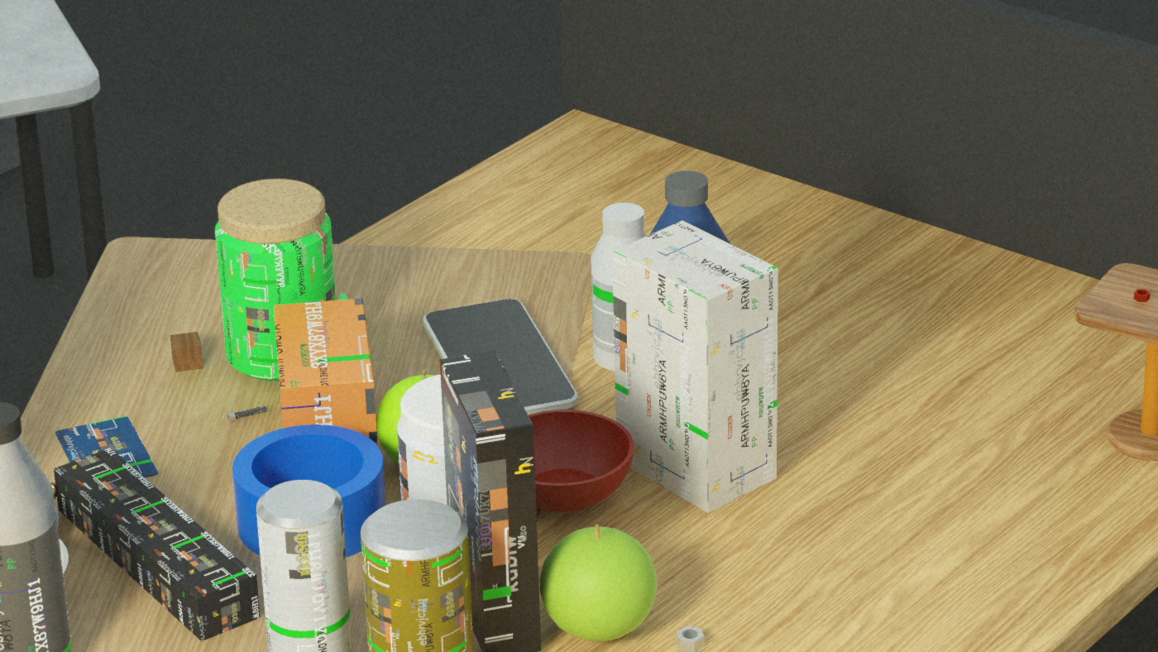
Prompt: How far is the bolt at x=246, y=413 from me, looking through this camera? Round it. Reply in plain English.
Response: 2.4m.

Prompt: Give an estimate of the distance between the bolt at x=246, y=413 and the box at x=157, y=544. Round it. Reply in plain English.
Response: Roughly 0.2m in a straight line.

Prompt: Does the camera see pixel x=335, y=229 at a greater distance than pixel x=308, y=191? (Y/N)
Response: Y

